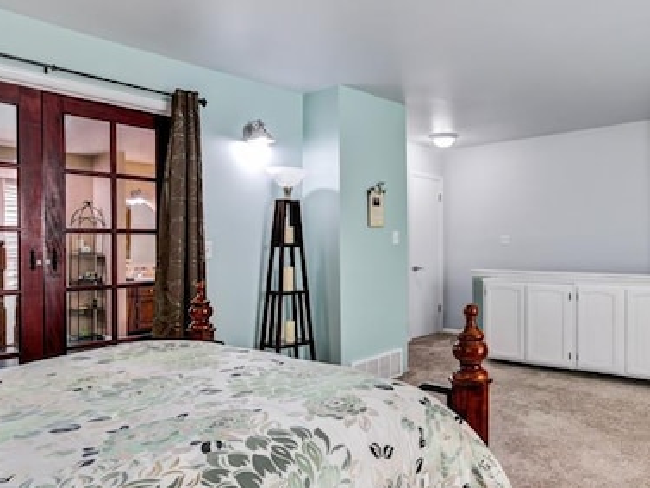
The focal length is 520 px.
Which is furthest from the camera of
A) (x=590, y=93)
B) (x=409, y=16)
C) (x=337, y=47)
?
(x=590, y=93)

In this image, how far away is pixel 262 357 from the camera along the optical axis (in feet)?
6.92

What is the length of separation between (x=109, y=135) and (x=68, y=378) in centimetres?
198

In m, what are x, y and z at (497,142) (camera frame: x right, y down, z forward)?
(2.11, -1.25, 6.08)

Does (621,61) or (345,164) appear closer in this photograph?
(621,61)

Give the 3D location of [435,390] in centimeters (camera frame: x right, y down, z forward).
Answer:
(43, 56, 197)

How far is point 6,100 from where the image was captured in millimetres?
3060

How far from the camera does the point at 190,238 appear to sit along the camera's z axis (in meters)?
3.56

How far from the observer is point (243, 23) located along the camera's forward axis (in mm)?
2977

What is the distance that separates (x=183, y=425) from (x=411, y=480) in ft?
2.07

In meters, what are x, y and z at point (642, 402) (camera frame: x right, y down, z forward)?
(2.38, 1.20, 3.61)

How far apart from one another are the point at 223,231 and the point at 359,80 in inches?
59.6

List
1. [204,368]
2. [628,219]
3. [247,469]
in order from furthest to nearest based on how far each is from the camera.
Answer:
[628,219] > [204,368] > [247,469]

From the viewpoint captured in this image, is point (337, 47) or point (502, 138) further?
point (502, 138)

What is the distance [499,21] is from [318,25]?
101cm

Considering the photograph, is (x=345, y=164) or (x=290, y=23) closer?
(x=290, y=23)

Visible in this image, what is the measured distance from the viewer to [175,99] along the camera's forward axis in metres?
3.58

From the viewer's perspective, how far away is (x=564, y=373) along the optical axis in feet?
15.1

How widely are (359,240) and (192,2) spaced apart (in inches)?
84.3

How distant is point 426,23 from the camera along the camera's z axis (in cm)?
283

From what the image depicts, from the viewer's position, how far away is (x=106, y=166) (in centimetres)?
346

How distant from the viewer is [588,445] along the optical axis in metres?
2.88

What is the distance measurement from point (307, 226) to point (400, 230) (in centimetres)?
89
